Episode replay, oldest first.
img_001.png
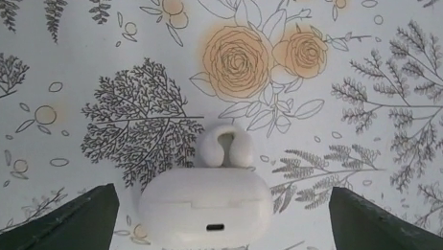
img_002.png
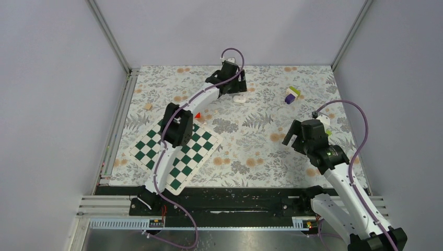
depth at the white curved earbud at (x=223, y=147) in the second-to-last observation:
21.6 cm.
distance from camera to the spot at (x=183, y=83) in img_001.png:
21.2 cm.
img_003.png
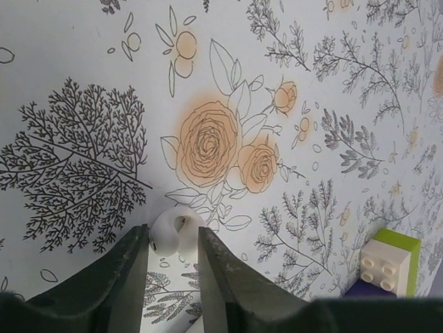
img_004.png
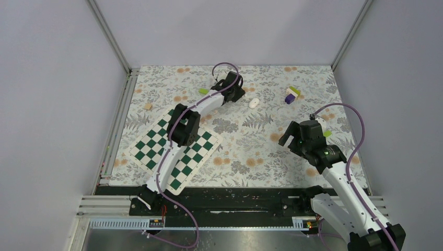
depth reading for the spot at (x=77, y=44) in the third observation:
11.4 cm.
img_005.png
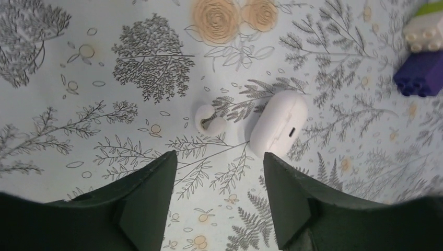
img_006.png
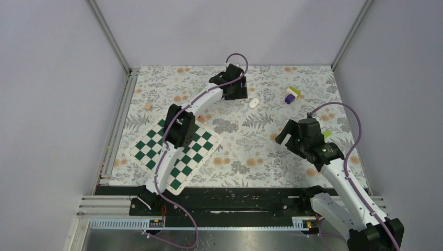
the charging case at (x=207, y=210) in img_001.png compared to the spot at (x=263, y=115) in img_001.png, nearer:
The charging case at (x=207, y=210) in img_001.png.
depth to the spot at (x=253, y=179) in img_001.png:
20.4 cm.
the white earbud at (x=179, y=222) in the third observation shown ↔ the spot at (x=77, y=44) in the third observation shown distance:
8.4 cm.
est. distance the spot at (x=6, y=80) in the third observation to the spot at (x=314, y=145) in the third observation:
17.6 cm.
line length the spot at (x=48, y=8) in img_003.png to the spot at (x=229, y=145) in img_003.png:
9.8 cm.
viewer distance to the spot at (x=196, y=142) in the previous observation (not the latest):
19.5 cm.
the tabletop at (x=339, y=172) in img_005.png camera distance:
26.1 cm.
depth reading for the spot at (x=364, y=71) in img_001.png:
24.7 cm.
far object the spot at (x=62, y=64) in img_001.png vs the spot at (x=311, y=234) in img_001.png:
The spot at (x=311, y=234) in img_001.png.
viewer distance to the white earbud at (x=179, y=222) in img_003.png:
16.2 cm.
